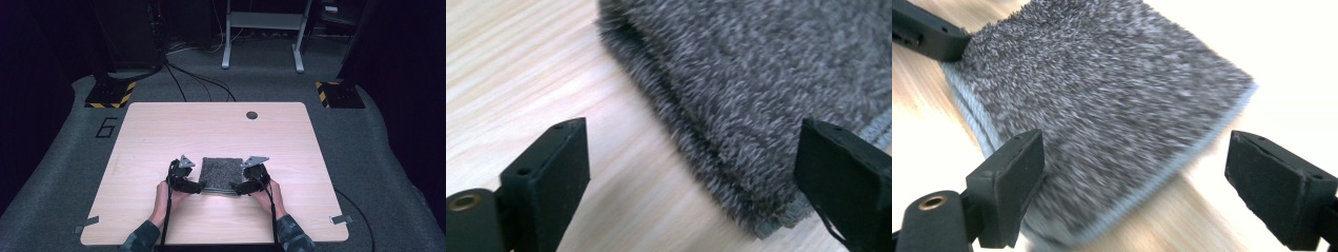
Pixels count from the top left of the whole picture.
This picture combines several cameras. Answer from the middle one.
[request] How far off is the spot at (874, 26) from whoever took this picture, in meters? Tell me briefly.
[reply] The depth of the spot at (874, 26) is 0.134 m.
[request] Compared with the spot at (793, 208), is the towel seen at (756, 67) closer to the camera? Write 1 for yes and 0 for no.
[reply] 0
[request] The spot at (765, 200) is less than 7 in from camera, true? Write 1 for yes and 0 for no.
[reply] 1
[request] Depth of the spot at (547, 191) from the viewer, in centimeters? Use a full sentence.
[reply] The distance between the lens and the spot at (547, 191) is 6.8 cm.
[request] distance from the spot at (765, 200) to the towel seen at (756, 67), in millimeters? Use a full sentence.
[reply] The real-world distance between the spot at (765, 200) and the towel seen at (756, 67) is approximately 53 mm.
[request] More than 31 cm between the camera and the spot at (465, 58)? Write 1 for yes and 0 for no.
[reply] 0
